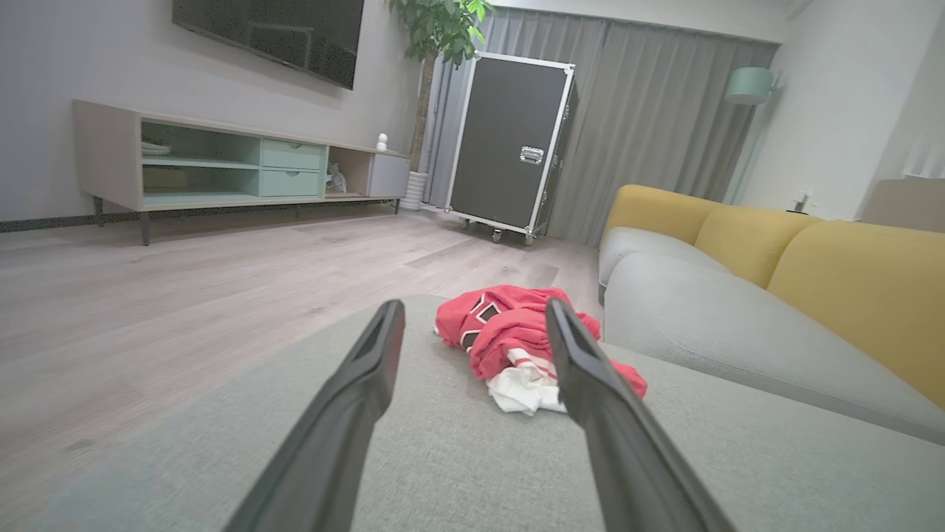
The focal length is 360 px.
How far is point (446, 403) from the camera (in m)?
0.301
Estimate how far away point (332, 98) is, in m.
2.490
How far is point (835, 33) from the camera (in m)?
2.021
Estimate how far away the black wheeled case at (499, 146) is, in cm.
268.3
